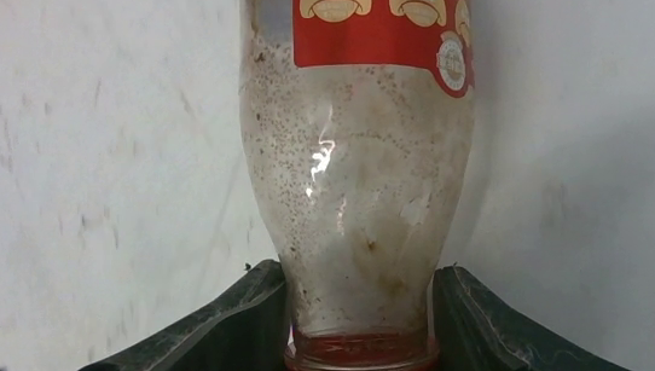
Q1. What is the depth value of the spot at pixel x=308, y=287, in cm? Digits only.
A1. 11.8

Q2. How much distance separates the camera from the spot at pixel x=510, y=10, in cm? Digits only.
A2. 15.0

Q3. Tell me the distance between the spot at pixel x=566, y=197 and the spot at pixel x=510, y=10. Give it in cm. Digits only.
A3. 5.7

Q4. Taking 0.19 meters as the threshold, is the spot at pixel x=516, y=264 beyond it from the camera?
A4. no

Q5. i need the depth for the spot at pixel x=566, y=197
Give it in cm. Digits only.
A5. 14.0

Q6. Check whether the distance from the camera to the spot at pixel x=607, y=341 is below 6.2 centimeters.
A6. no

